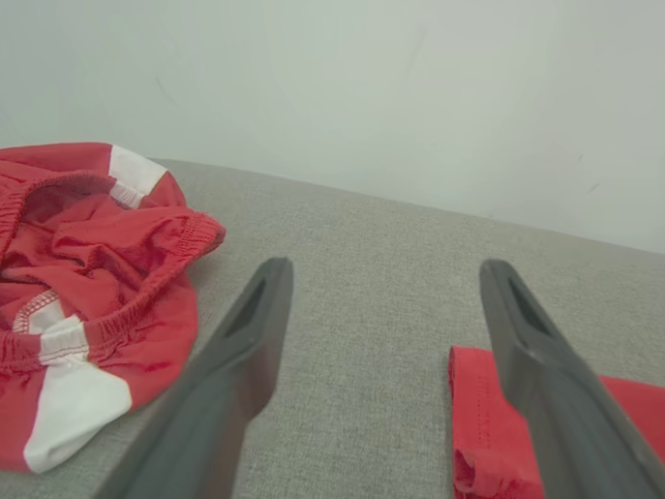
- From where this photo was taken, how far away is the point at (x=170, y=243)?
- Around 0.272m
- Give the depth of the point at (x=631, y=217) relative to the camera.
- Around 0.603m
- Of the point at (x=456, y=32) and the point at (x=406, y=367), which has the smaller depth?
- The point at (x=406, y=367)
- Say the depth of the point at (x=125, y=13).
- Around 0.594m
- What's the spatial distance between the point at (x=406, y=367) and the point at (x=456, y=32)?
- Around 0.446m
